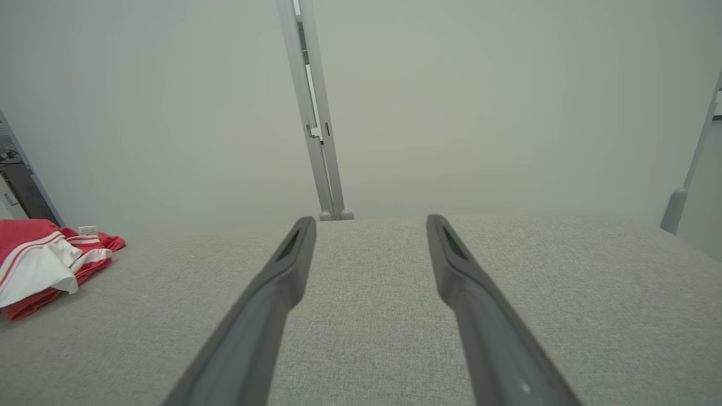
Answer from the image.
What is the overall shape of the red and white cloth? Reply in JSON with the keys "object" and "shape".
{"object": "red and white cloth", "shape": "irregular crumpled heap"}
Where along the depth axis is the pale partition wall at <507, 113>, counting from the camera, in inches? Answer in JSON.
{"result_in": 27.2}
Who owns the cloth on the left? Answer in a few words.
Can't tell from the photo.
How far does pixel <59, 135> lie from the point of view of this shot, in inches? Answer in JSON.
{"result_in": 32.9}
What's the z-distance of pixel <230, 117> from the camera, in inches? Answer in JSON.
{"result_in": 30.3}
Which is nearer in depth, pixel <527, 162> or pixel <489, 318>? Answer in JSON.
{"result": "pixel <489, 318>"}
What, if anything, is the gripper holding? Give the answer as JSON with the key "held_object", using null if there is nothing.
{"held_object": null}
